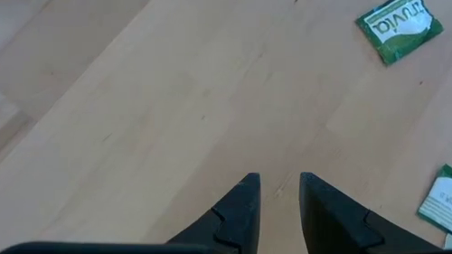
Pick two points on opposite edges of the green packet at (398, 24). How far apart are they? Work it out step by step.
Physical size ~ 3.8 cm
Edges: (385, 2), (414, 49)
Apparent size = sqrt((414 - 385)**2 + (49 - 2)**2) = 55 px
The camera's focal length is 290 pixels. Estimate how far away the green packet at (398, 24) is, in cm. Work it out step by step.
Depth = focal length * physical size / apparent size = 290 * 3.8 / 55 = 20.0 cm
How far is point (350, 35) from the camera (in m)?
0.199
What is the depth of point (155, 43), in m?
0.187
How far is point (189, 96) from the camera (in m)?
0.185
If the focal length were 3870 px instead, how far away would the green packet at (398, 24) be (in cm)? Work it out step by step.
Depth = focal length * physical size / apparent size = 3870 * 3.8 / 55 = 267.4 cm
